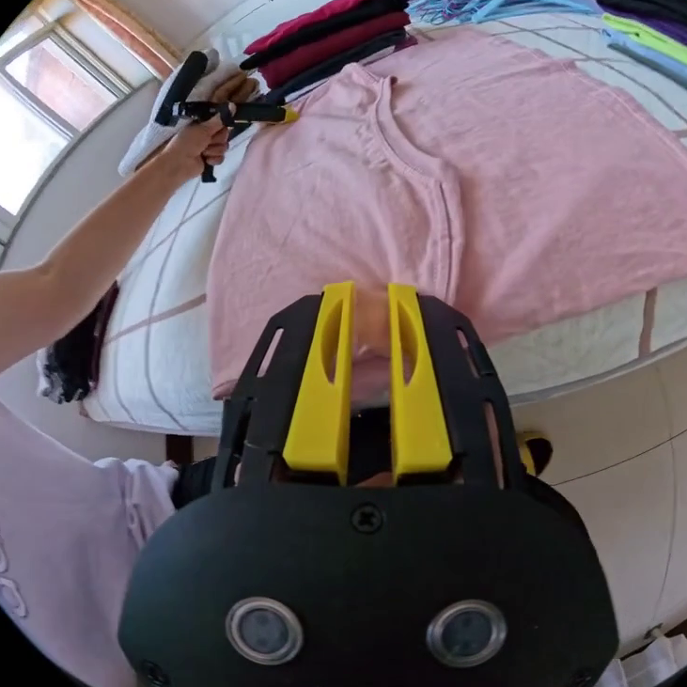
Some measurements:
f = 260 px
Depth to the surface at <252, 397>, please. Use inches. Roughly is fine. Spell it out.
three inches

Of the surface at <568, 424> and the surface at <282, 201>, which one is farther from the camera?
the surface at <568, 424>

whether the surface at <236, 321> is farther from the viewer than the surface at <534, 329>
yes

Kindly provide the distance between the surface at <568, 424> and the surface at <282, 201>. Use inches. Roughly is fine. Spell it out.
twenty-nine inches

